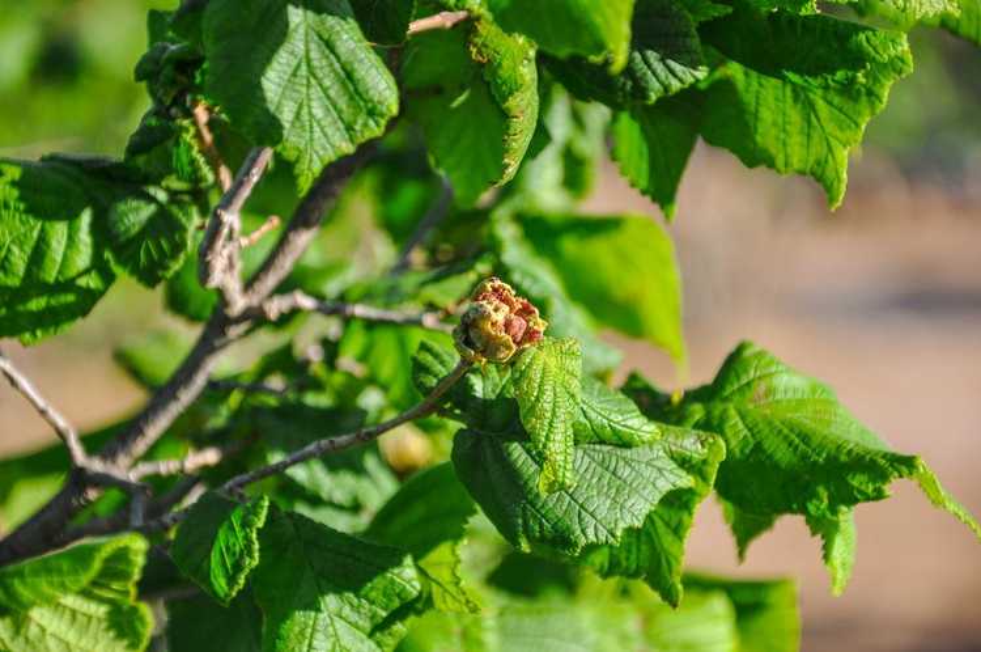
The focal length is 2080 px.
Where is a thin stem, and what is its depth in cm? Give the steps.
Pixel: (356, 435)
Edge pixels: (220, 490), (471, 364)
Apparent size = sqrt((471 - 220)^2 + (490 - 364)^2) = 281 px
Actual size ≈ 6.4 cm
Distance from the camera = focal length * actual size / apparent size = 2080 * 6.4 / 281 = 47.4 cm
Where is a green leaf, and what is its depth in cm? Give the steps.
Pixel: (573, 508)
Edge pixels: (461, 479), (691, 485)
Apparent size = sqrt((691 - 461)^2 + (485 - 479)^2) = 230 px
Actual size ≈ 5.0 cm
Distance from the camera = focal length * actual size / apparent size = 2080 * 5.0 / 230 = 45.2 cm
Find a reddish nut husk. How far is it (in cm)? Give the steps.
Pixel: (497, 324)
Edge pixels: (457, 344), (533, 305)
Apparent size = sqrt((533 - 457)^2 + (344 - 305)^2) = 85 px
Actual size ≈ 1.8 cm
Distance from the camera = focal length * actual size / apparent size = 2080 * 1.8 / 85 = 44.0 cm
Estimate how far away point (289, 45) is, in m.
0.429
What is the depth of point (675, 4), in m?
0.465
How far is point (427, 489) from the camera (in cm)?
53.3
